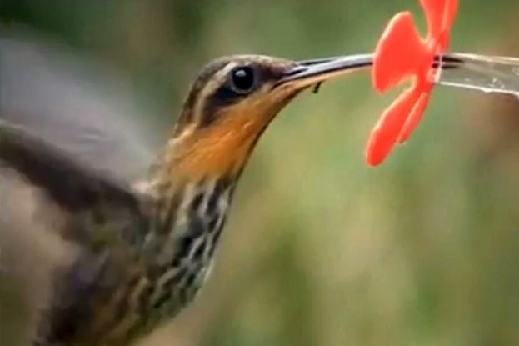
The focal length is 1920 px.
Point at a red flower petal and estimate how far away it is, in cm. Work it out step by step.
Position in the image: (397, 52)
Edges: (381, 92), (410, 13)
Span in pixels = sqrt((410 - 381)^2 + (92 - 13)^2) = 84 px
True span: about 1.7 cm
Depth = focal length * true span / span in pixels = 1920 * 1.7 / 84 = 38.9 cm
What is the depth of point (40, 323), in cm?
58.0
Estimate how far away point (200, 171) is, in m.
0.538
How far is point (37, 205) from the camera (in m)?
0.547
